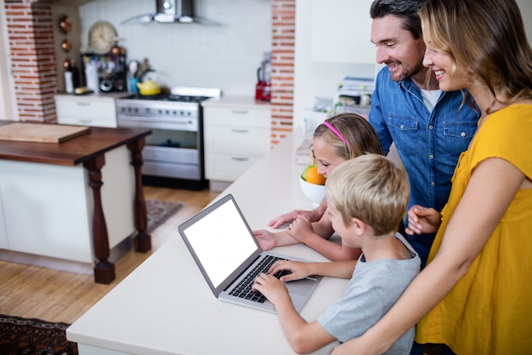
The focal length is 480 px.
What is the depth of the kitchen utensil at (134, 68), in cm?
532.0
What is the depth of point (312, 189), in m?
1.96
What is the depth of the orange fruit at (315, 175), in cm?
194.7
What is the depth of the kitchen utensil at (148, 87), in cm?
516.8
